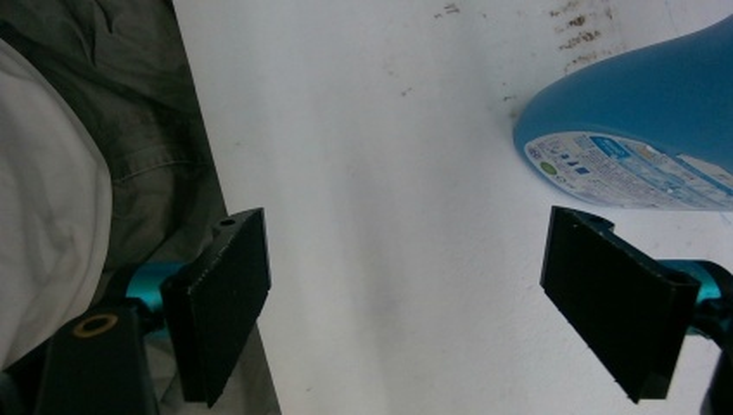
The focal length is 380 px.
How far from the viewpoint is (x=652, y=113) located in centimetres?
13.3

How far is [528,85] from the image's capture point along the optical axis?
23.5 cm

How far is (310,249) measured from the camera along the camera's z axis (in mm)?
231

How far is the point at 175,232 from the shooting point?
285 millimetres

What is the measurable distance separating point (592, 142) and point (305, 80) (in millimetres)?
160

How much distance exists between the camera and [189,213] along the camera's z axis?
28.9 centimetres

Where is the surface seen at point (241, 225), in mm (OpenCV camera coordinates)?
(-30, 4, 90)

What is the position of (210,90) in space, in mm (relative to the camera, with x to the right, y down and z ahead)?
(-95, -71, 229)

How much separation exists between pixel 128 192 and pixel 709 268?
12.51 inches

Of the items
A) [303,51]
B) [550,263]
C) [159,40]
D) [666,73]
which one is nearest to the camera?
[550,263]

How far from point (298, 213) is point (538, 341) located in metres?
0.172

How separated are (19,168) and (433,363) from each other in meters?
0.274

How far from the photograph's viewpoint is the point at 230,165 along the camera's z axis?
0.755ft

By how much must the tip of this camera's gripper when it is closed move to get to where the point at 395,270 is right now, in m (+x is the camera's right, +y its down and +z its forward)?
(0.009, 0.033, 0.121)

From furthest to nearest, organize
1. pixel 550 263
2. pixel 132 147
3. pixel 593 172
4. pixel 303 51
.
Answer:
pixel 132 147
pixel 303 51
pixel 593 172
pixel 550 263

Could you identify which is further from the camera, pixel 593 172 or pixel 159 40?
pixel 159 40

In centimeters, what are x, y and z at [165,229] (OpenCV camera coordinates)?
(-15.1, 1.7, 28.2)

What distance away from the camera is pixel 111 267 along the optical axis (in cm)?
26.5

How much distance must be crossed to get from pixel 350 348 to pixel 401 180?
4.29 inches

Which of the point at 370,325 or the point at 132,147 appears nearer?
the point at 370,325

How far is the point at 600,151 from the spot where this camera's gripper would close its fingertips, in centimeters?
11.3

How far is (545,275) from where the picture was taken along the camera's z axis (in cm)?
10.9

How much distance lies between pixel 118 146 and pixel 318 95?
0.165 m

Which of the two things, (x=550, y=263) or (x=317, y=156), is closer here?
(x=550, y=263)

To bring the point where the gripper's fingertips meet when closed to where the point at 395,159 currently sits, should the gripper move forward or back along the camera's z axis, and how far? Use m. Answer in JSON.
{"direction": "forward", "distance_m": 0.120}

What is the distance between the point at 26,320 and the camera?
210 millimetres

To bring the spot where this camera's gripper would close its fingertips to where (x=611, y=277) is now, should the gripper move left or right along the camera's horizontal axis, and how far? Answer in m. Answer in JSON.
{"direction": "right", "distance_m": 0.042}
